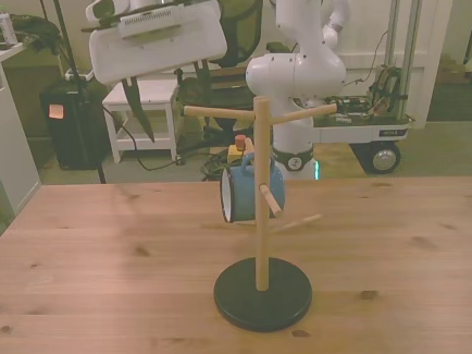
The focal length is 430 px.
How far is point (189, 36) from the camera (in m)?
0.621
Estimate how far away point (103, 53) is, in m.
0.617
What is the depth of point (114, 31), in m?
0.607
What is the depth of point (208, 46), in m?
0.625
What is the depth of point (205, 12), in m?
0.616
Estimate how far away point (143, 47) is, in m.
0.619
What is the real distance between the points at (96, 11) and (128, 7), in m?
0.047
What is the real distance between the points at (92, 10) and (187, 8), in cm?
13.2
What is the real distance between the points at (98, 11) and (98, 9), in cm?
0.3
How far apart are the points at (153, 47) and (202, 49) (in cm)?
7.1
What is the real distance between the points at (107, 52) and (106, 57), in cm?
0.6
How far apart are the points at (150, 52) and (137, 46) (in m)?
0.020
